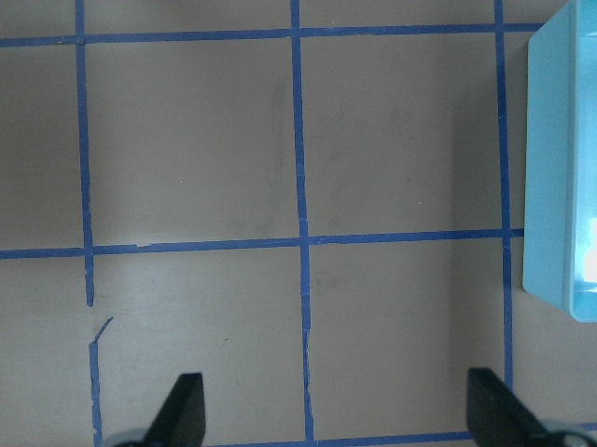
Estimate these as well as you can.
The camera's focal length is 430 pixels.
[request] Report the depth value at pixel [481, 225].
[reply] That's 0.503m.
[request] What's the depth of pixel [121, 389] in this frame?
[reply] Somewhere near 0.496m.
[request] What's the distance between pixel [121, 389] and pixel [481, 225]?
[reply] Roughly 0.459m.
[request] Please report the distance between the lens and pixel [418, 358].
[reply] I'd say 0.506m.
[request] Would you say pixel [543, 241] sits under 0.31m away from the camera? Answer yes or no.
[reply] no
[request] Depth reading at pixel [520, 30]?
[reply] I'd estimate 0.498m.
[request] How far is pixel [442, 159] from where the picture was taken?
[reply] It's about 0.500m away.
